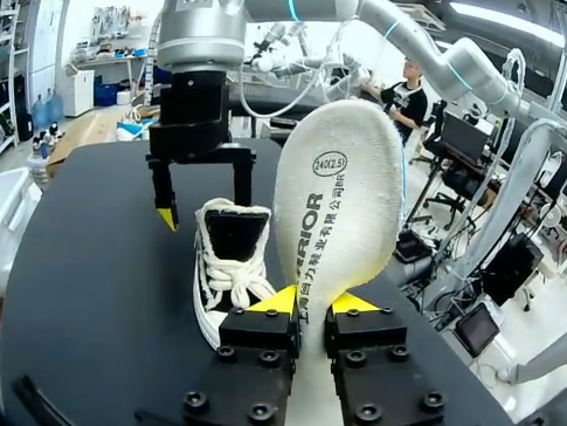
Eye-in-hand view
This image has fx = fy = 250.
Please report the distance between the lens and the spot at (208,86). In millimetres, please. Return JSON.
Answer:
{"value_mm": 214}
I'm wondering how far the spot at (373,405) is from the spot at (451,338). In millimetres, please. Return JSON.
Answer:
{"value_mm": 1103}
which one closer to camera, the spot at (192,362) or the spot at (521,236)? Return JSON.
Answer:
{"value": "spot at (192,362)"}
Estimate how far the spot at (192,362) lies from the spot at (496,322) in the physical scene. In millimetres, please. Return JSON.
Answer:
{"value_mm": 1298}
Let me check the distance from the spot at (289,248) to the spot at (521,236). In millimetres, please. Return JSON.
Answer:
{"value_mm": 1593}
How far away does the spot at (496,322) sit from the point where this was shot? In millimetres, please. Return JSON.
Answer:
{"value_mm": 778}
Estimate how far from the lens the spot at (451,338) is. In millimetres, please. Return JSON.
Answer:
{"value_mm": 767}
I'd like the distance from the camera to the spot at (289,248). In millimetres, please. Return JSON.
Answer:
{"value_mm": 111}
